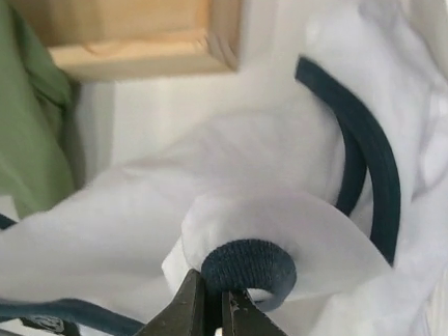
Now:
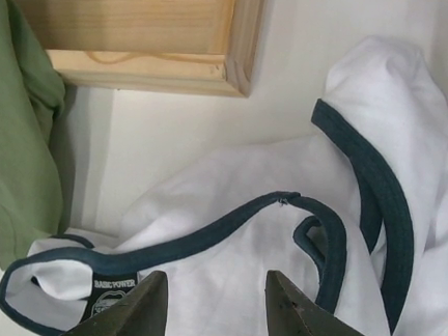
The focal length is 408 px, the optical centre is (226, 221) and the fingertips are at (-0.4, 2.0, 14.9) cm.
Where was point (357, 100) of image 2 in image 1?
[334, 50]
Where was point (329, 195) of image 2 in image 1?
[314, 147]
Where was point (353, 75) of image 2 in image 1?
[329, 26]
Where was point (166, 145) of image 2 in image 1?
[165, 127]
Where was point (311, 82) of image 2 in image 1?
[295, 45]
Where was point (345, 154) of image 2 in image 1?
[328, 104]
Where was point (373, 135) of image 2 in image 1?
[352, 82]
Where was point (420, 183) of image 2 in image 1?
[402, 125]
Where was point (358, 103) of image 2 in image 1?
[335, 53]
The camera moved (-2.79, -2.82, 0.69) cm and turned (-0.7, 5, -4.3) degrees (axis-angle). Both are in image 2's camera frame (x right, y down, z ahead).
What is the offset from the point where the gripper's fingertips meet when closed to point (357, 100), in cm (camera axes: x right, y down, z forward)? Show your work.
In image 1: (334, 50)
Lens distortion: small
With the camera's turn undone = (334, 50) rotated by (0.7, -5, 4.3) degrees = (310, 55)
Disparity in x = 310 - 357 = -47 px
Pixels from centre = 310 - 226 = 84 px
Depth = (focal length · move right - pixels from centre · move ahead) / disparity = (408 · (-2.79) - 84 · 0.69) / (-47) = (-1138.32 - 57.96) / (-47) = -1196.28 / (-47) = 25.5 cm
Right of the camera = (x - centre x) · depth / focal length = (357 - 226) · 25.5 / 408 = 8.2 cm
Down from the camera = (y - centre y) · depth / focal length = (100 - 221) · 25.5 / 408 = -7.6 cm
From the fingertips = (right, down, depth) - fingertips = (8.2, -7.6, 25.5) - (-0.4, 2.0, 14.9) = (8.6, -9.6, 10.6) cm
Is that point where the fingertips would close? no
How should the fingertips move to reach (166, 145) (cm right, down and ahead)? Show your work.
In image 1: (165, 127)
Lens distortion: small
With the camera's turn undone = (165, 127) rotated by (0.7, -5, 4.3) degrees = (135, 114)
Disparity in x = 135 - 166 = -31 px
Pixels from centre = 135 - 226 = -91 px
Depth = (focal length · move right - pixels from centre · move ahead) / disparity = (408 · (-2.79) - (-91) · 0.69) / (-31) = (-1138.32 - (-62.79)) / (-31) = -1075.53 / (-31) = 34.7 cm
Right of the camera = (x - centre x) · depth / focal length = (166 - 226) · 34.7 / 408 = -5.1 cm
Down from the camera = (y - centre y) · depth / focal length = (145 - 221) · 34.7 / 408 = -6.5 cm
From the fingertips = (right, down, depth) - fingertips = (-5.1, -6.5, 34.7) - (-0.4, 2.0, 14.9) = (-4.7, -8.5, 19.8) cm
Is that point where the fingertips would close? no
